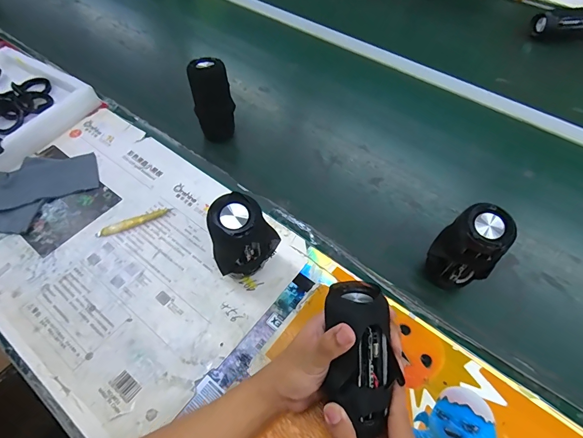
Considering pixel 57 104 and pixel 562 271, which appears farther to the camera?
pixel 57 104

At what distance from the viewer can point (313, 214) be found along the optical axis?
61.5cm

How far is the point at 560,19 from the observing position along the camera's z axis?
35.74 inches

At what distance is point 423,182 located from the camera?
64.7cm

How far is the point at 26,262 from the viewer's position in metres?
0.535

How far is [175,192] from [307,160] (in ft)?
0.812

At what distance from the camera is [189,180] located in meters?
0.621

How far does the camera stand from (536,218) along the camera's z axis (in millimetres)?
606

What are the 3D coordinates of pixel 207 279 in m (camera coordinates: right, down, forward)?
(-0.123, 0.090, 0.520)

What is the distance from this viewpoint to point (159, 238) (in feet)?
1.826

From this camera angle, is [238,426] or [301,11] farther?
[301,11]

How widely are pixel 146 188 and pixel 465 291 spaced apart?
1.771ft

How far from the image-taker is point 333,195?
0.634m

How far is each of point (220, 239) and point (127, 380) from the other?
216 mm

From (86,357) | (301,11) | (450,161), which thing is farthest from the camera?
(301,11)

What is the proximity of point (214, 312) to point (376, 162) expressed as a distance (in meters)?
0.400

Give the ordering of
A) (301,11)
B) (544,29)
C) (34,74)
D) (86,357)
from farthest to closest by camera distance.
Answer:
1. (301,11)
2. (544,29)
3. (34,74)
4. (86,357)

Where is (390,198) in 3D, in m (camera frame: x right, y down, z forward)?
(0.173, -0.036, 0.618)

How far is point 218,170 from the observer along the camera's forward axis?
0.632m

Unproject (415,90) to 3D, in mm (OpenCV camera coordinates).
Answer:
(263, -272, 746)

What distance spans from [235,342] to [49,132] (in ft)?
1.798

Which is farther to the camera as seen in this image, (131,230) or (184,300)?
(131,230)

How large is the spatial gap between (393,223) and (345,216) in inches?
3.15
